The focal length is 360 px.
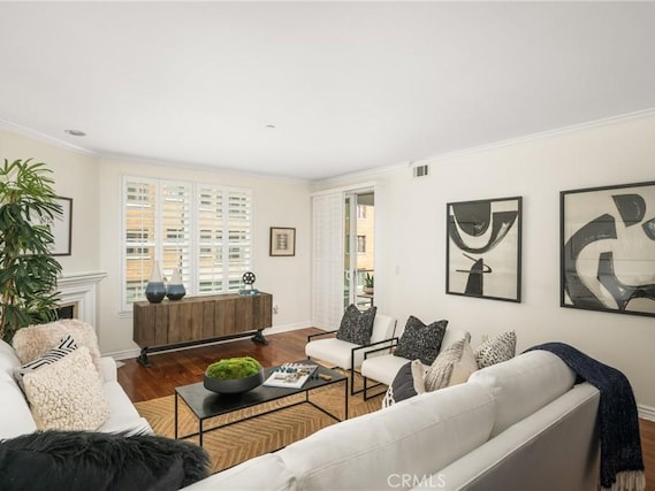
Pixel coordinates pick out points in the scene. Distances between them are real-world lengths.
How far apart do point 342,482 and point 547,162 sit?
355 cm

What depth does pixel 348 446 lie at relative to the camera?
39.4 inches

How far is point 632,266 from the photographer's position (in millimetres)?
2973

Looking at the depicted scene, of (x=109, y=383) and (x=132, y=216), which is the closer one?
(x=109, y=383)

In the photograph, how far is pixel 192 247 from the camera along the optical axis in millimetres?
4980

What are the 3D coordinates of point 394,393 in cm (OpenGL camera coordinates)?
(33, -73, -179)

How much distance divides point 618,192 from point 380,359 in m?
2.45

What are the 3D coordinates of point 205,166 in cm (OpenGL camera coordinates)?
(-170, 110, -500)

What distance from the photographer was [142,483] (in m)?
0.83

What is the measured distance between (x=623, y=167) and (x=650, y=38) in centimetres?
144

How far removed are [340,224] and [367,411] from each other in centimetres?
308

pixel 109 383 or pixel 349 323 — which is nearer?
pixel 109 383

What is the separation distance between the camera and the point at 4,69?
2.23m

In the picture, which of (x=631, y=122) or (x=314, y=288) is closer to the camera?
(x=631, y=122)

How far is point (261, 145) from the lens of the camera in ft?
13.0

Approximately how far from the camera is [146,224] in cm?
462

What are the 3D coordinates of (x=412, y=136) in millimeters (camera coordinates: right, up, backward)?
(853, 1098, -3642)

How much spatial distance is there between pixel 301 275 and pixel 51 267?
380cm

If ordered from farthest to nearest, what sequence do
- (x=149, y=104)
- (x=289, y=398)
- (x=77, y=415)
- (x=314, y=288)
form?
(x=314, y=288) → (x=289, y=398) → (x=149, y=104) → (x=77, y=415)

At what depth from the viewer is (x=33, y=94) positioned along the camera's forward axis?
8.53 ft

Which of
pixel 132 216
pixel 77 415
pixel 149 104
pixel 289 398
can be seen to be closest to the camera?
pixel 77 415

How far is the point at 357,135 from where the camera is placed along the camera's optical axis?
3.60 meters

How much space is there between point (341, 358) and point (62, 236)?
3.22m
